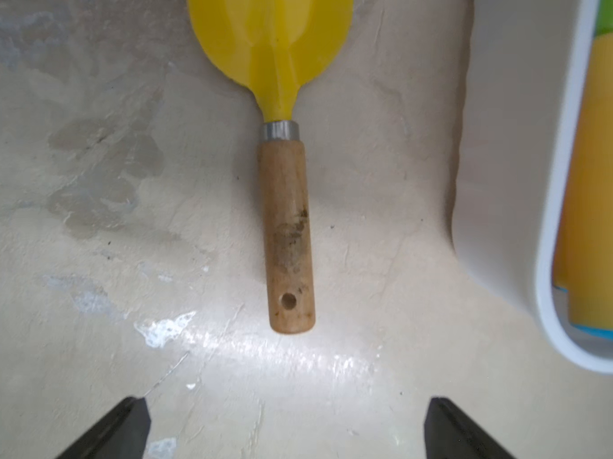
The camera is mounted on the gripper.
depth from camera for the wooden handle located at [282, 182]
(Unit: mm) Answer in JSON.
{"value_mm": 127}
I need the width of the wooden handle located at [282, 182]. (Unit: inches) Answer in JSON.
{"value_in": 0.8}
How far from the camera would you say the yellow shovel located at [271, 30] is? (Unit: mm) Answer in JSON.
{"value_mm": 121}
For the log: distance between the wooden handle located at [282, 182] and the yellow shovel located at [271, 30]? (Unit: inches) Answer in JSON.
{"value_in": 2.3}
